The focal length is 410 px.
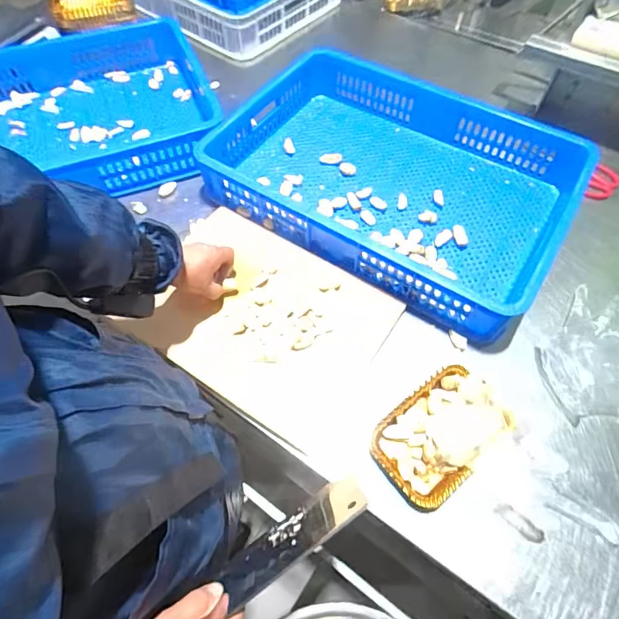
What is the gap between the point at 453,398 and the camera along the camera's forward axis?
1.877 ft

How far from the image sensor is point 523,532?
0.50 metres

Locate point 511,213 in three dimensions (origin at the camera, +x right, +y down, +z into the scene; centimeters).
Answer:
(36.4, -17.3, 73.9)

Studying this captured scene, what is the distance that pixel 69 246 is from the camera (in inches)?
14.37

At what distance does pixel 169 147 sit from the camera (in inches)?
29.70

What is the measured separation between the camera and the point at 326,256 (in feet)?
2.33

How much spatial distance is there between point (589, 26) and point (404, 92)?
33.2 cm

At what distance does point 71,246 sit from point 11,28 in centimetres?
93.1

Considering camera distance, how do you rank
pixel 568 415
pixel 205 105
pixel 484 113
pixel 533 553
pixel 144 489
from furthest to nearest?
pixel 205 105 > pixel 484 113 > pixel 568 415 > pixel 533 553 > pixel 144 489

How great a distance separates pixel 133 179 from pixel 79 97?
1.112 ft

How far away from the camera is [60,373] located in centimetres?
30.5

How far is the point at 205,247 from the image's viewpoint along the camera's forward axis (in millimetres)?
594

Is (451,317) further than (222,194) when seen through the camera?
No

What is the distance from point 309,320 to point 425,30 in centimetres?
98.2

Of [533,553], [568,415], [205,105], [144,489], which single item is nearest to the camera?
[144,489]

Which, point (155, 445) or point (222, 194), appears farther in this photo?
point (222, 194)

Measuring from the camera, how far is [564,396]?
1.870ft

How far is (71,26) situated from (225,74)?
0.37 meters

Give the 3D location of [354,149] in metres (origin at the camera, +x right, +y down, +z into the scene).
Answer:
(0.090, -0.323, 0.833)

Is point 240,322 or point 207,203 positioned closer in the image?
point 240,322

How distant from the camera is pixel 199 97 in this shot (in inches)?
36.06

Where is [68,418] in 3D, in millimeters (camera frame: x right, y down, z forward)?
(-168, 76, 285)

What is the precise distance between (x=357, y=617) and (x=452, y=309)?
0.45 metres
